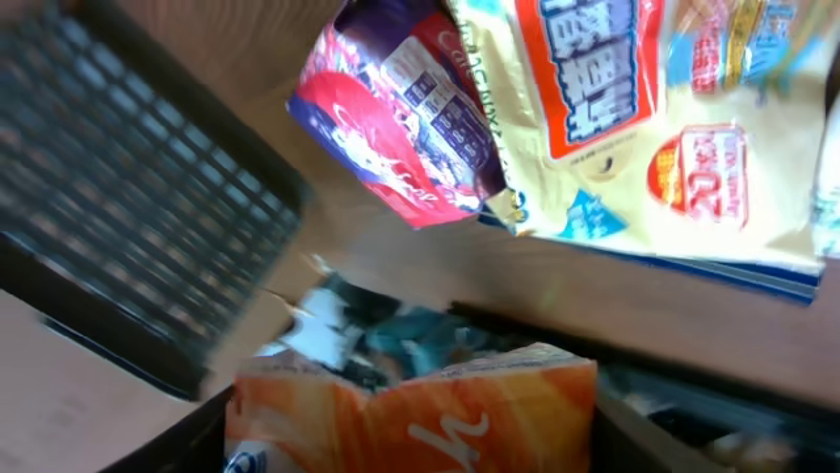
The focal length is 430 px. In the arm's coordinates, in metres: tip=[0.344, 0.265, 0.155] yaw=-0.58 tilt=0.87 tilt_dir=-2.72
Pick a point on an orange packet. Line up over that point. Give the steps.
Orange packet: at (420, 396)
Spot straight below the gripper: (621, 54)
Offset right in the picture ≈ 0.003 m
Offset up in the picture ≈ 0.022 m (measured in the arm's xy plane; from this camera angle, the point appears below the landing spot)
Picture right, in the arm's axes = (cos(yaw), sin(yaw)) = (cos(-0.58), sin(-0.58)) = (0.836, -0.548)
Picture up, in the arm's axes = (-sin(yaw), cos(yaw)) = (0.548, 0.836)
Move = offset right · picture right + offset up · picture up = 0.003 · (0.836, -0.548) + 0.022 · (0.548, 0.836) = (0.015, 0.017) m
New position = tip + move = (0.344, 0.265) + (0.015, 0.017) = (0.359, 0.282) m
Length of the move = √(0.015² + 0.017²) = 0.023 m
Lined up to begin with (within 0.02 m)? 0.023 ≥ 0.02, so no
